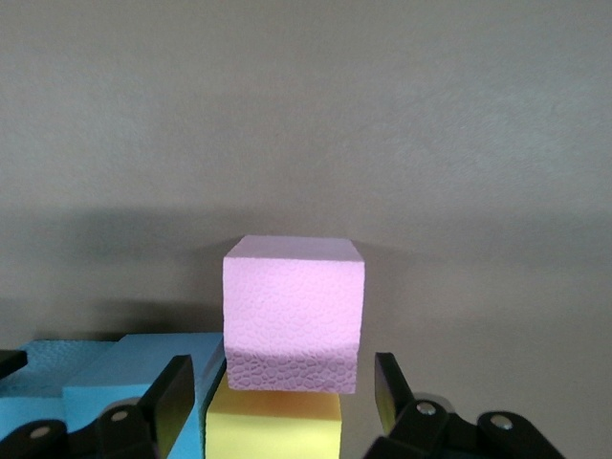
Depth reading at the pink cube at pixel (295, 311)?
A. 66.1 cm B. 136.1 cm C. 15.6 cm D. 32.1 cm
Answer: C.
Depth reading at the yellow block at pixel (276, 426)?
A. 5.3 cm B. 3.0 cm C. 16.4 cm D. 9.3 cm
Answer: C.
Depth reading at point (199, 48)?
A. 9.7 cm B. 2.2 cm C. 4.6 cm D. 20.4 cm
Answer: D.
Depth reading at point (278, 424)?
A. 35.3 cm B. 7.6 cm C. 16.4 cm D. 75.9 cm
Answer: C.
Depth reading at point (300, 249)?
A. 8.2 cm B. 83.0 cm C. 17.7 cm D. 38.4 cm
Answer: C.
Depth reading at point (37, 344)?
A. 32.7 cm B. 70.8 cm C. 22.2 cm D. 48.1 cm
Answer: C.
Which is more close to camera, point (580, 417) or point (308, 431)?
A. point (580, 417) B. point (308, 431)
Answer: B.
How far does point (35, 282) lie from the point of view of this shot?
A. 7.6 cm B. 22.2 cm C. 13.0 cm
Answer: B.
